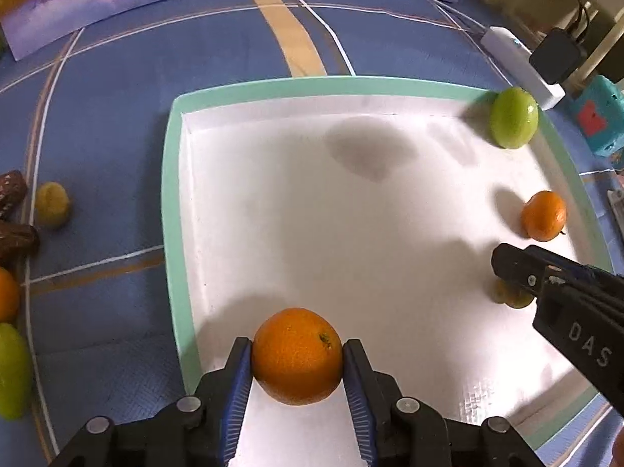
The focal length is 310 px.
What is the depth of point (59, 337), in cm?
12.9
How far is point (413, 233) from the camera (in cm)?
16.0
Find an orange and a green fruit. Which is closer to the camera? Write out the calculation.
Orange: pixel (295, 347), depth ≈ 10.1 cm
Green fruit: pixel (514, 113), depth ≈ 15.8 cm
Compare the depths: 10.1 < 15.8
Answer: orange
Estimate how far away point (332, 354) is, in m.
0.103
